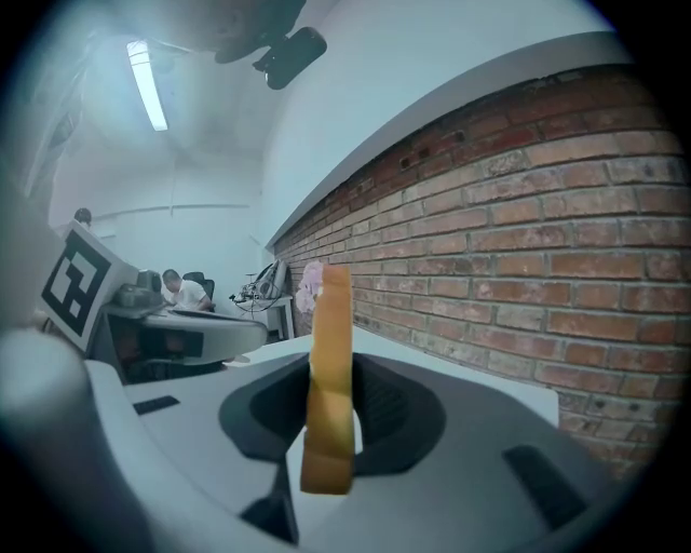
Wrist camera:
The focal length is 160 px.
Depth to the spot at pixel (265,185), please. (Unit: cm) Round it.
199 cm

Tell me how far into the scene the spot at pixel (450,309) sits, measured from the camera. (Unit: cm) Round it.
40 cm

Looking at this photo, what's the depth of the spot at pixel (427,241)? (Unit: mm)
444 mm

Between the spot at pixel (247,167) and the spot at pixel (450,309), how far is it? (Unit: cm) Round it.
312 cm

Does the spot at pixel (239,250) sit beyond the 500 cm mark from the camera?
No

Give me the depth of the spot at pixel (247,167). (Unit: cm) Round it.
213 cm

